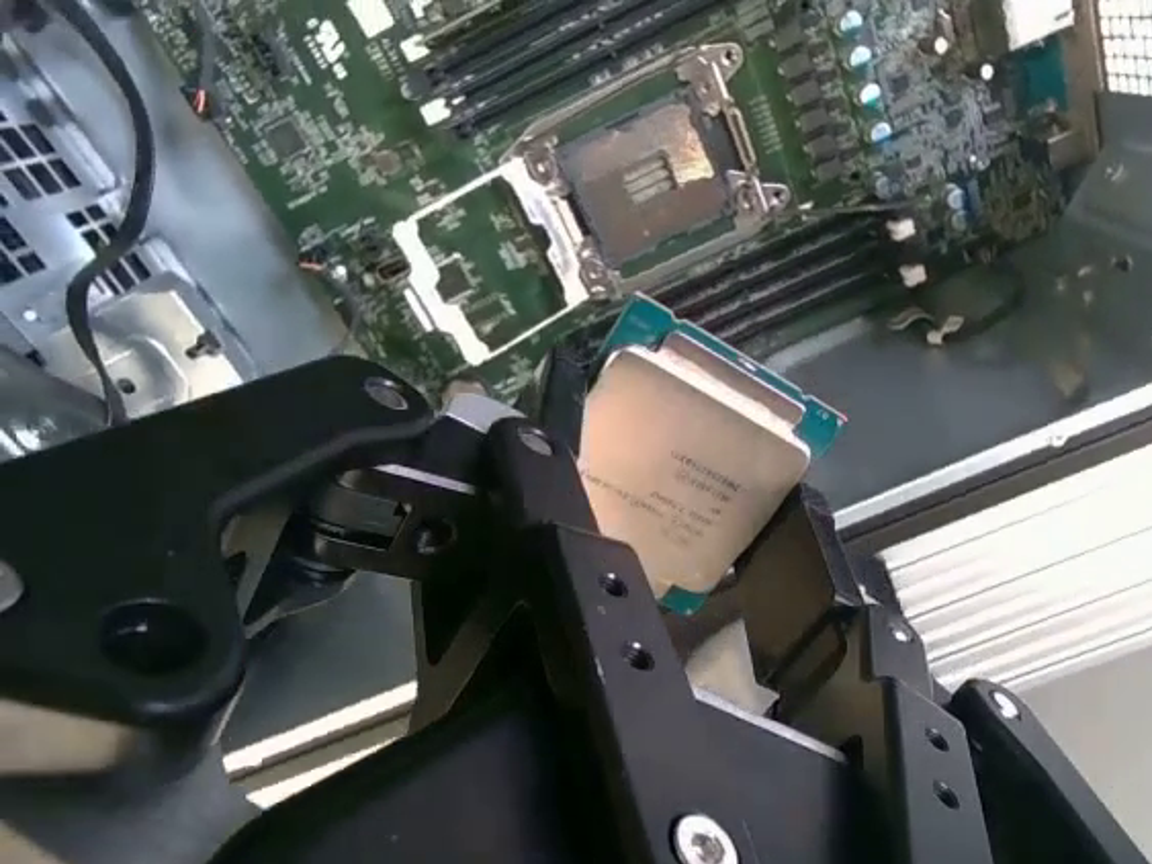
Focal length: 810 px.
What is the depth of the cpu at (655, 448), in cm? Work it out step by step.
Real span ≈ 4.1 cm
Endpoints: (583, 402), (767, 520)
Span in pixels = √((767 − 583)² + (520 − 402)²) = 219 px
Depth = focal length × real span / span in pixels = 810 × 4.1 / 219 = 15.2 cm
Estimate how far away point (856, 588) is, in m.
0.13
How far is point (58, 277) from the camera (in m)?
0.29
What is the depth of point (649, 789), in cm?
6.6
